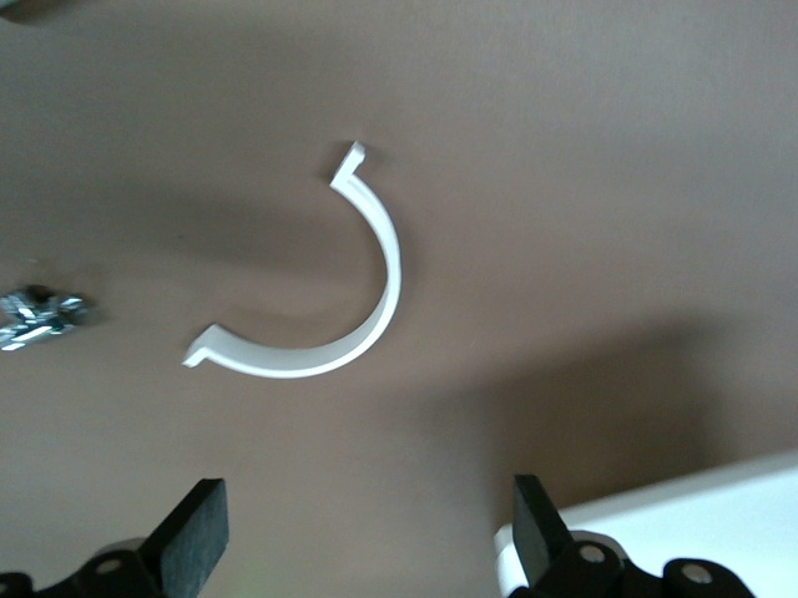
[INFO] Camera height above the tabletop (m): 0.298
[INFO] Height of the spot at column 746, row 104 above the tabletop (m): 0.000
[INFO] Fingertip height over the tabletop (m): 0.185
